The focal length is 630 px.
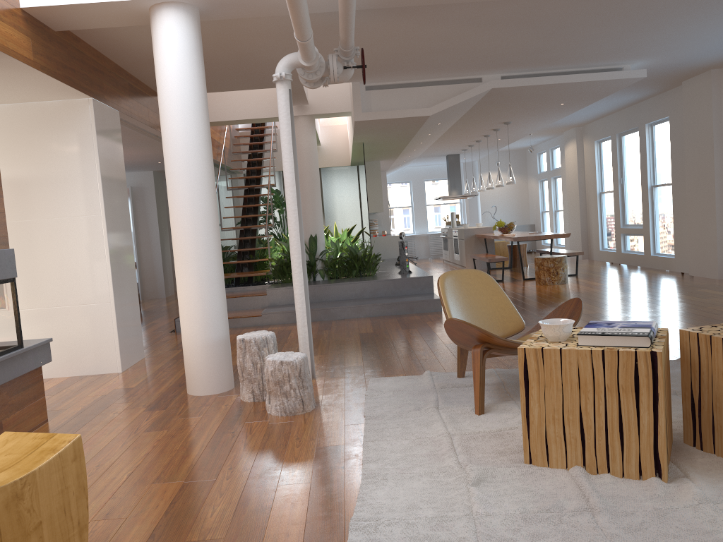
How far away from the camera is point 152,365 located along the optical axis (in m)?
5.42

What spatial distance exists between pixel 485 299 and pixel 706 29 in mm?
4116

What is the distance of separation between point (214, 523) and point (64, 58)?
12.2 feet

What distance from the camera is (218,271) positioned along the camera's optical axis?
14.1 feet

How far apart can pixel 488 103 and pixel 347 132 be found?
4.81 metres

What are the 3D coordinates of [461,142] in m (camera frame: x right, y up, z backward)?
(1.97, 2.53, -12.36)

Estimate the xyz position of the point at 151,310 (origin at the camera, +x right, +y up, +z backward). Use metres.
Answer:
(-3.24, -0.62, -9.66)

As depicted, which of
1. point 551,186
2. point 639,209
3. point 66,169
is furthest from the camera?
point 551,186

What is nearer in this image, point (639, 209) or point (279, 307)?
point (279, 307)

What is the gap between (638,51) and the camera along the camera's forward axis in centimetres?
677

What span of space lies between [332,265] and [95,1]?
16.4ft

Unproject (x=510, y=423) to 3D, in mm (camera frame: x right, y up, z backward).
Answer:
(768, -782, -3219)

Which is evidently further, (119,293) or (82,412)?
(119,293)

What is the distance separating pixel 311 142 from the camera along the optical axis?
836 cm

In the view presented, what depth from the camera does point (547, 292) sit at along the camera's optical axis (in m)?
8.23

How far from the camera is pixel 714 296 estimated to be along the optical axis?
22.4 ft

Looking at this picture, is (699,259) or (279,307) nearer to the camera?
(279,307)

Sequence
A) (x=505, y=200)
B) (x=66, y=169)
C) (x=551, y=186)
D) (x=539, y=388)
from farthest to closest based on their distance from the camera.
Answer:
(x=505, y=200) > (x=551, y=186) > (x=66, y=169) > (x=539, y=388)

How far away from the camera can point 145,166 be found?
10.7 meters

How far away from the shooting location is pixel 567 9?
5.14 m

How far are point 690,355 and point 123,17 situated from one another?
4.05m

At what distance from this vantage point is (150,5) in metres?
4.14

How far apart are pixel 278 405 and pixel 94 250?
247 cm
